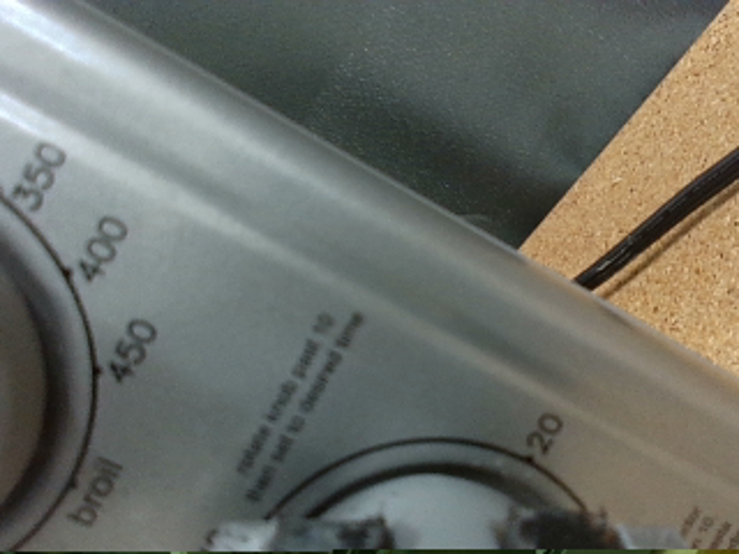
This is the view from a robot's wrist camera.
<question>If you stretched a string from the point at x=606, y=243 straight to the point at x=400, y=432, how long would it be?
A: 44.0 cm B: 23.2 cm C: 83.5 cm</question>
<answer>B</answer>
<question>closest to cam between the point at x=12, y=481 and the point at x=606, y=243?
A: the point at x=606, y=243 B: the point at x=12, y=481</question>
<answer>B</answer>
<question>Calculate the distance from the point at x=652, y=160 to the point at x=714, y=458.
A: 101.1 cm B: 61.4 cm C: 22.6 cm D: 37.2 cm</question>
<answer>C</answer>
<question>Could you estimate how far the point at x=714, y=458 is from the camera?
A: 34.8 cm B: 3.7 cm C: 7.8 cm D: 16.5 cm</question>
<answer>C</answer>
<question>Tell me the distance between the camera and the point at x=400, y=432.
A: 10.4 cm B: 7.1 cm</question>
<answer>B</answer>
